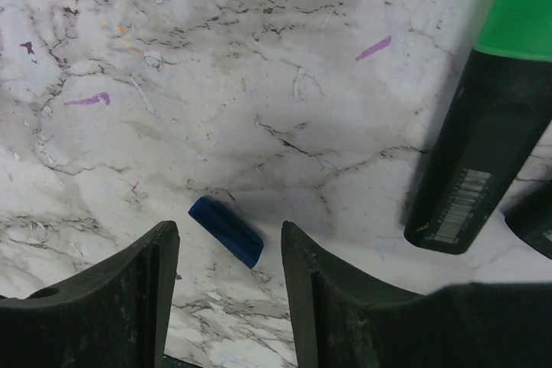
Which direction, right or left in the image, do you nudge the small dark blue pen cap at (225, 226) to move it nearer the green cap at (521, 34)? right
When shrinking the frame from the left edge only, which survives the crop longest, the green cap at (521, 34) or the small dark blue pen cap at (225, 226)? the green cap
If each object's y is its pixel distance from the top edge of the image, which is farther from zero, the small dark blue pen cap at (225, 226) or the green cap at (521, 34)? the small dark blue pen cap
